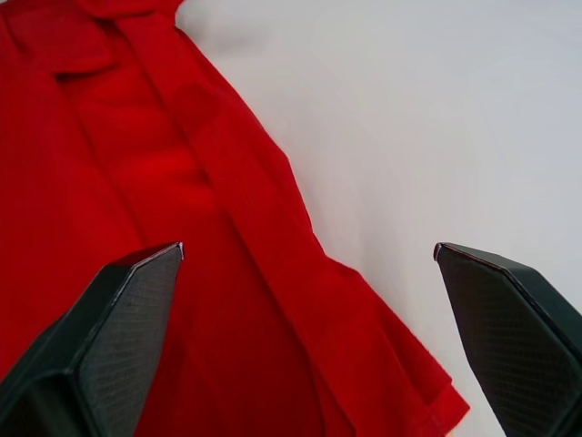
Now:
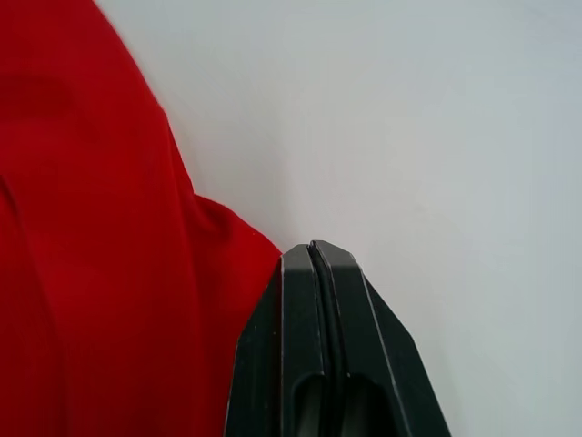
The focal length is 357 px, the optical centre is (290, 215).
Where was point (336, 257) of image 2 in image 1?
on the gripper
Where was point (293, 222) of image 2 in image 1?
[422, 290]
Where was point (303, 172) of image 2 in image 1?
[428, 240]
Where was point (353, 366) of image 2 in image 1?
on the gripper
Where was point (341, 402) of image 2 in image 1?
on the gripper
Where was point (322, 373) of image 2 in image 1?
on the gripper
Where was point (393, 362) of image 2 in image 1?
on the gripper
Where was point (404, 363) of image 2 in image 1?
on the gripper
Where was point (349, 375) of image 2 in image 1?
on the gripper
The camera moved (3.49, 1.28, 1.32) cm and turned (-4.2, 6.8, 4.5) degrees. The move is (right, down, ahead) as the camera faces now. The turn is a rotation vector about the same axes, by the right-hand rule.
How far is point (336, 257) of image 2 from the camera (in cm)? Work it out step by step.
Match in image 1: it moves with the camera, so can't triangulate
Estimated depth ≈ 7.6 cm
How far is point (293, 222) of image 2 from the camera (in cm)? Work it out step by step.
Match in image 1: (422, 290)
Lens distortion: small
With the camera's turn undone = (422, 290) rotated by (4.2, -6.8, -4.5) degrees = (379, 252)
Parallax in x = 379 − 293 = 86 px
Pixels from centre = 379 − 290 = 89 px
Depth = (focal length × move right − pixels from centre × move ahead) ÷ parallax = (357 × 3.49 − 89 × 1.32) ÷ 86 = (1245.93 − 117.48) ÷ 86 = 1128.45 ÷ 86 = 13.1 cm
